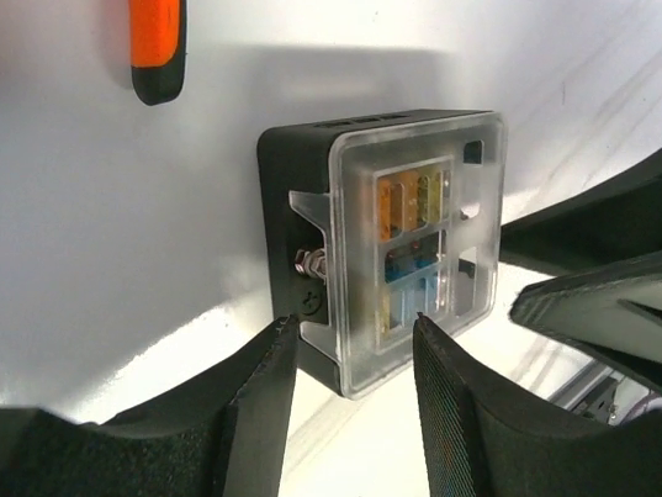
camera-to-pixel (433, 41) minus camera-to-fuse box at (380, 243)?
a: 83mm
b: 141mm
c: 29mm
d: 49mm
d
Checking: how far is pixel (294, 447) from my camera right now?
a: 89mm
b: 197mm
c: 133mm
b
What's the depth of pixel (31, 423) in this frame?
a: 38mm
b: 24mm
a
